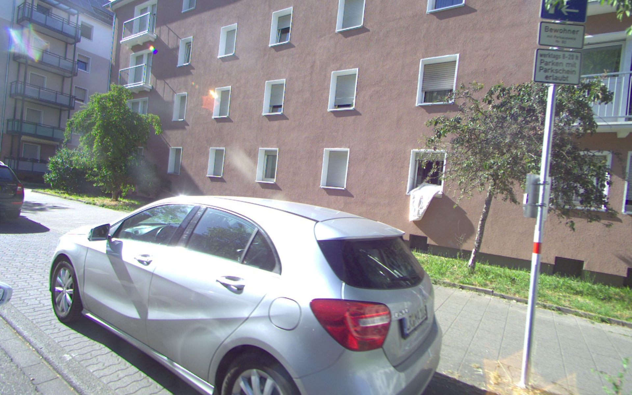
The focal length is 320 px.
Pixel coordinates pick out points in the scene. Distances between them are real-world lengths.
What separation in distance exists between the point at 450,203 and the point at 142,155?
15.1 metres

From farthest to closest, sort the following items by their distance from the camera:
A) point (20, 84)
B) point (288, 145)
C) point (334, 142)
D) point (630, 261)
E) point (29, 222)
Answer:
1. point (20, 84)
2. point (288, 145)
3. point (334, 142)
4. point (29, 222)
5. point (630, 261)

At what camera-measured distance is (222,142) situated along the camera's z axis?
1526 centimetres

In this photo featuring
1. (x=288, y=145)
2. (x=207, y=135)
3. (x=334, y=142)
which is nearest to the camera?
(x=334, y=142)

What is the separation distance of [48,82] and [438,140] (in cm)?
3393

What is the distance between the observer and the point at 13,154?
2612 cm

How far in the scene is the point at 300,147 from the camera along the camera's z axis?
502 inches

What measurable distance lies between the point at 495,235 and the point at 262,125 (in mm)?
9711

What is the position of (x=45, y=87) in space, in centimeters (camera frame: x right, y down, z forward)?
(-2291, -963, 2742)

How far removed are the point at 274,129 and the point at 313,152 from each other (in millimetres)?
2297

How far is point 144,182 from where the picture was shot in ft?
55.5

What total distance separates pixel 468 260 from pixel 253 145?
962 cm

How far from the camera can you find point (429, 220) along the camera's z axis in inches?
392

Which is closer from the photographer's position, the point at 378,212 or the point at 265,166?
the point at 378,212

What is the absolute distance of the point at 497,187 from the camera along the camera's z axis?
7431 millimetres

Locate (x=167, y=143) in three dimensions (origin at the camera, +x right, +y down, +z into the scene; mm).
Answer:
(-8167, -3278, 17675)

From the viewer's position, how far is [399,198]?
34.4ft

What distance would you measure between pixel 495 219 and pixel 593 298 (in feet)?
10.1

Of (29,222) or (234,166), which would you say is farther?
(234,166)

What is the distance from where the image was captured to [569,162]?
6.02 meters

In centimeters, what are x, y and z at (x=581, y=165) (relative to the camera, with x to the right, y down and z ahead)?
(473, -71, 582)

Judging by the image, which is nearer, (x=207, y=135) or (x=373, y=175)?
(x=373, y=175)

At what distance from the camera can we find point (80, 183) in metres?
19.6
